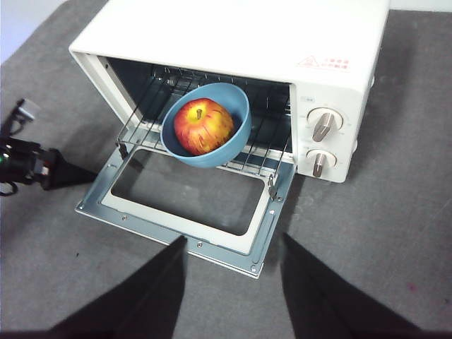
the apple seen at 203,127 offset from the jaw tips along pointing direction: 27.4 centimetres.
sideways alignment to the red warning label seen at 325,63: 8.9 centimetres right.
lateral correction for the apple seen at 203,127: Left.
the red warning label seen at 325,63 camera depth: 30.6 centimetres.
